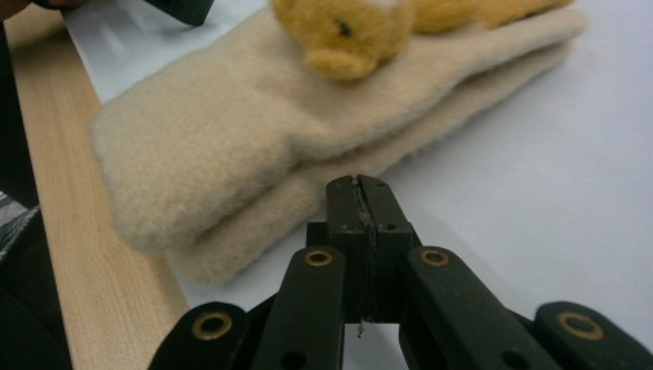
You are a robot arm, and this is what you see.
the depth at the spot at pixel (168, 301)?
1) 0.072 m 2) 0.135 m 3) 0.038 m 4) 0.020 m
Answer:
2) 0.135 m
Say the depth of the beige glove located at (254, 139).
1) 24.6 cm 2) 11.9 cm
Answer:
2) 11.9 cm
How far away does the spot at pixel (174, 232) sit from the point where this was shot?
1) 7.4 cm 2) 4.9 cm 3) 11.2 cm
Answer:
3) 11.2 cm
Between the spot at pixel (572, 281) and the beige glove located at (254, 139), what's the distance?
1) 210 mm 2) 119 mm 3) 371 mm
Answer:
2) 119 mm
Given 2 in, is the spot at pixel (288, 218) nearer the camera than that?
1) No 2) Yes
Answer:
1) No
